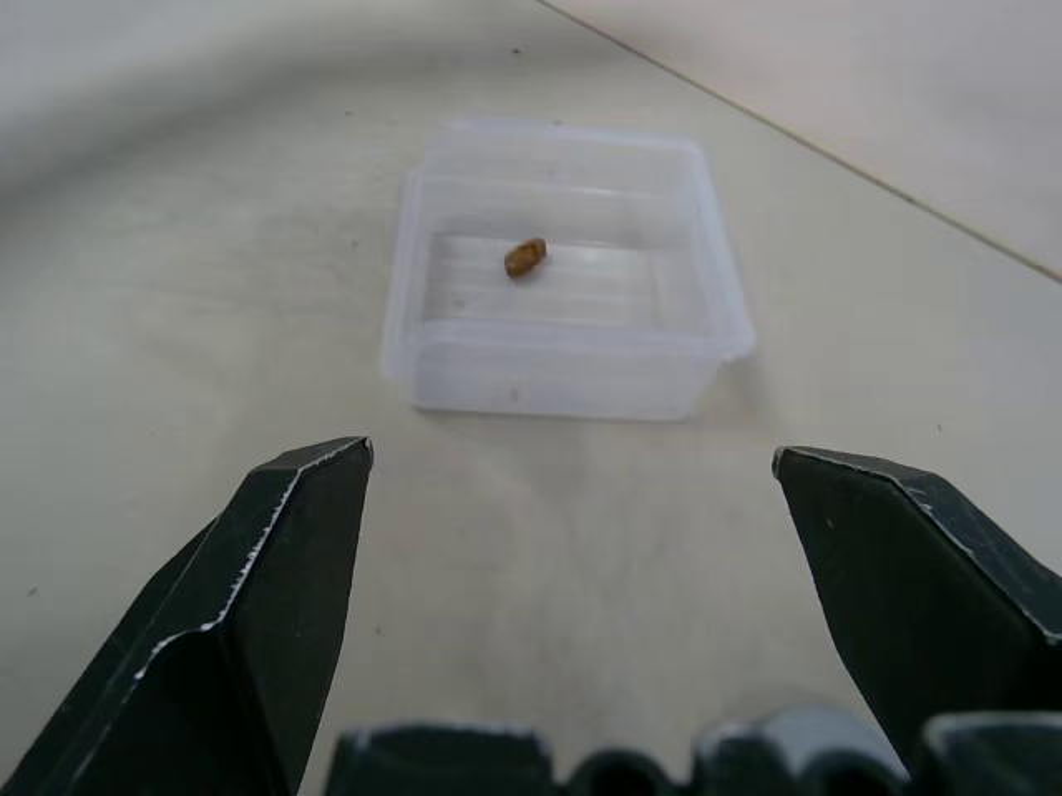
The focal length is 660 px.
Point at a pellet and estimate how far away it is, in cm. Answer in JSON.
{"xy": [525, 257], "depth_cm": 24.6}
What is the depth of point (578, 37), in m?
0.37
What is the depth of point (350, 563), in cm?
9.3
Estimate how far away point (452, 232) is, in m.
0.26
